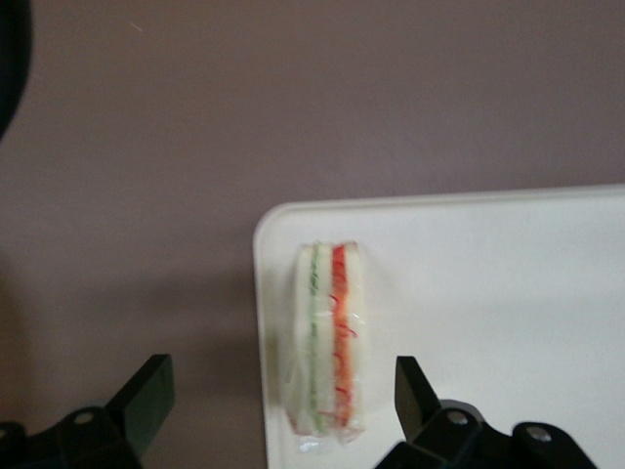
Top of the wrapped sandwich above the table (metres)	0.080
